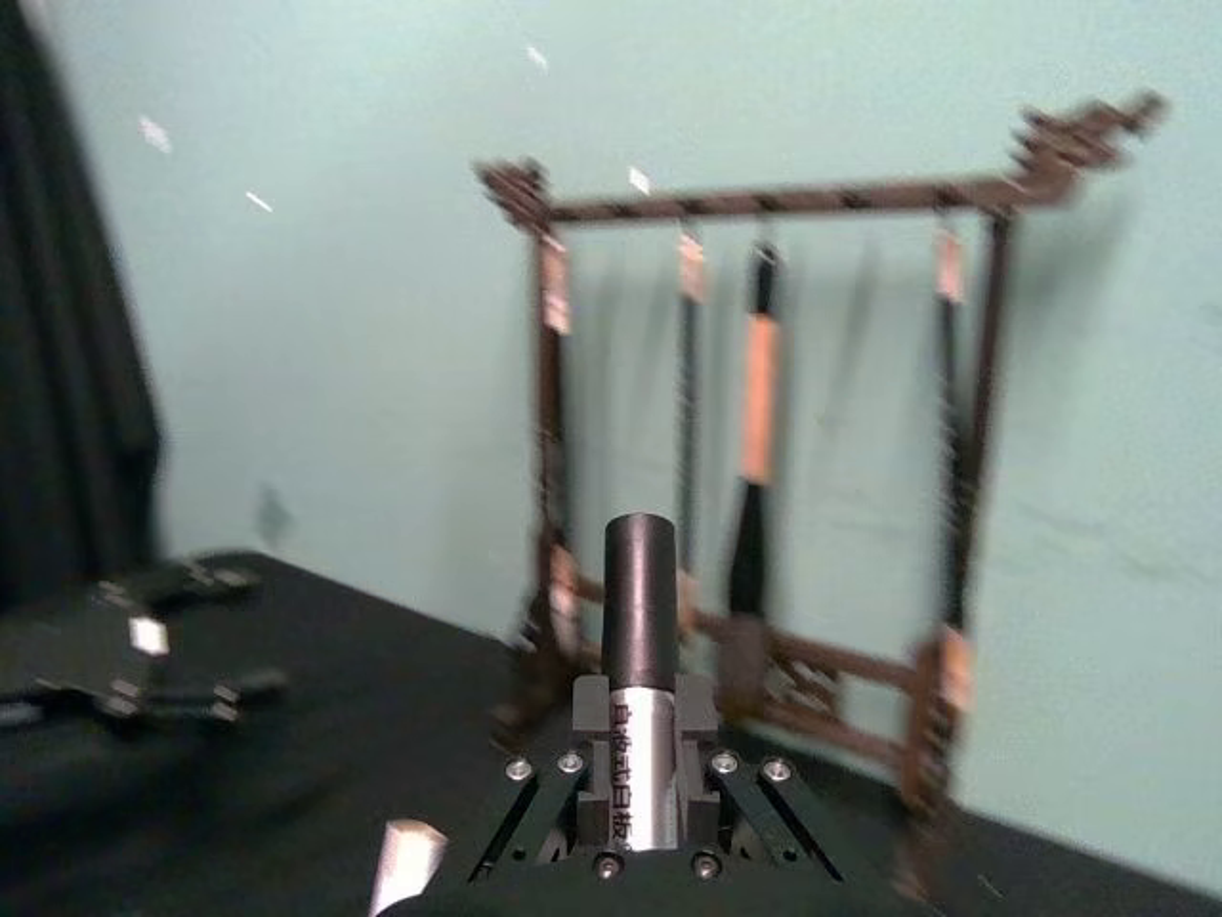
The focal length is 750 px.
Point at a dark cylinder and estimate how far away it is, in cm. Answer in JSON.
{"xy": [638, 606], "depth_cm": 16.3}
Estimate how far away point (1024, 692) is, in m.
0.393
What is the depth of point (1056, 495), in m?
0.365
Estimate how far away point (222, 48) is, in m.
0.684
